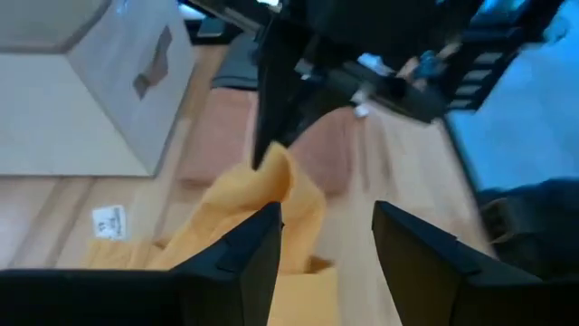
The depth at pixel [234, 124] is 449 mm.
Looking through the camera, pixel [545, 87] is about 1632 mm away.
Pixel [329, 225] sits 373 mm from the camera.
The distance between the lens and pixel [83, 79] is 266 mm.
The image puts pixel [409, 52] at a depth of 135 mm.
